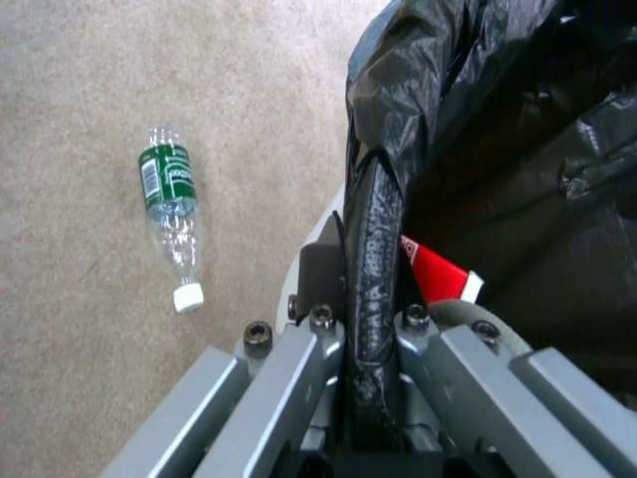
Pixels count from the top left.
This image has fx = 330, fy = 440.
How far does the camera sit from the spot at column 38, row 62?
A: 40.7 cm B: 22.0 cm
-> A
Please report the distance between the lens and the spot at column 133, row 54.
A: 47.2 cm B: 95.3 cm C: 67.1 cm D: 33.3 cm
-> A
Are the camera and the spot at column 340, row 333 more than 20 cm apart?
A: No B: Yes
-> A
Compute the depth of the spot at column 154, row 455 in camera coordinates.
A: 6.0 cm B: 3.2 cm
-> A
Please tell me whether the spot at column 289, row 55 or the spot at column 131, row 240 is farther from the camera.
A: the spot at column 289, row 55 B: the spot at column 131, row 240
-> A
